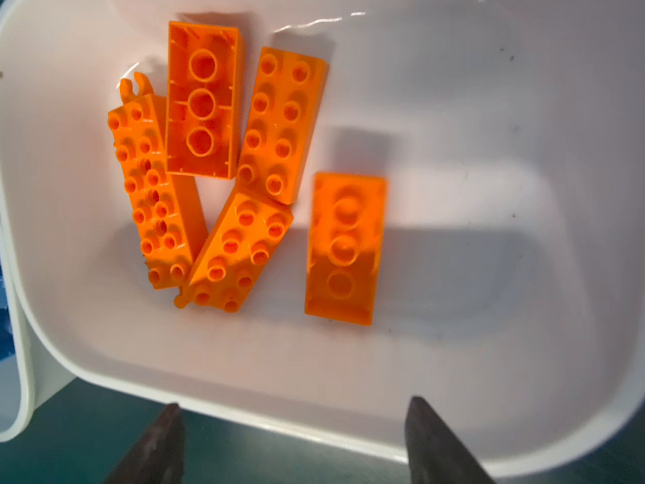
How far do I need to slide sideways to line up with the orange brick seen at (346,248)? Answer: 2.6 centimeters right
